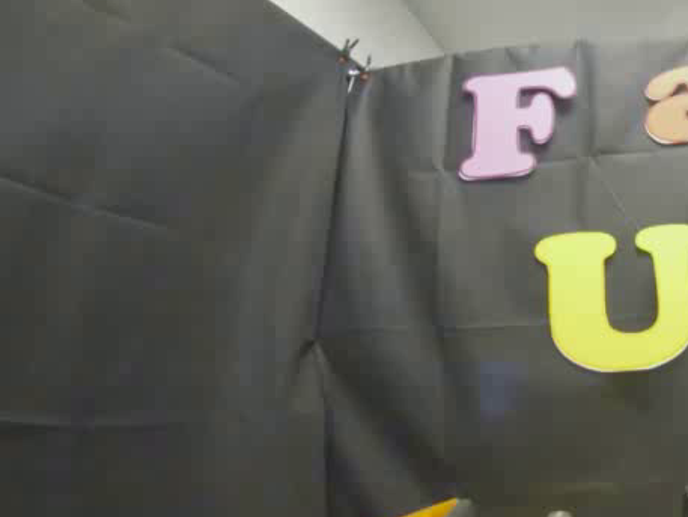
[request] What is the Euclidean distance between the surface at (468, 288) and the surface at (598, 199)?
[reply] 36.9 cm.
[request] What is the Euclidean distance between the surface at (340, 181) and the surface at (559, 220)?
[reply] 63.4 cm.
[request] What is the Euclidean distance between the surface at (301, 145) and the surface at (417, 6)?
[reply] 247.2 cm.
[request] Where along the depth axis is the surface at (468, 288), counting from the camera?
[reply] 104.8 cm.
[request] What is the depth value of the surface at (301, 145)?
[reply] 127.5 cm.
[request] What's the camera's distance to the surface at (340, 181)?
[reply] 135.1 cm.
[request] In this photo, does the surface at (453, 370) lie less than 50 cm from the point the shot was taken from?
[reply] No.
